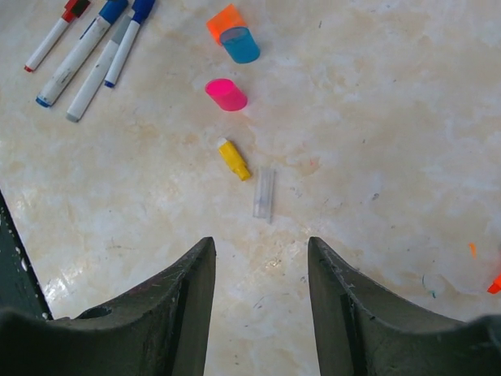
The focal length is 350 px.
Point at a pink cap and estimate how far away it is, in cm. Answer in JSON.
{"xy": [222, 89], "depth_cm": 28.3}
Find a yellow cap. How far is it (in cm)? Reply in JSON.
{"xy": [234, 160], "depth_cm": 29.1}
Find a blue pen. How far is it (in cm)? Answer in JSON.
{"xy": [114, 71], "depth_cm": 34.9}
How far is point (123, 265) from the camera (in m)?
0.32
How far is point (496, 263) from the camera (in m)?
0.23
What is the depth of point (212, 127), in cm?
31.5
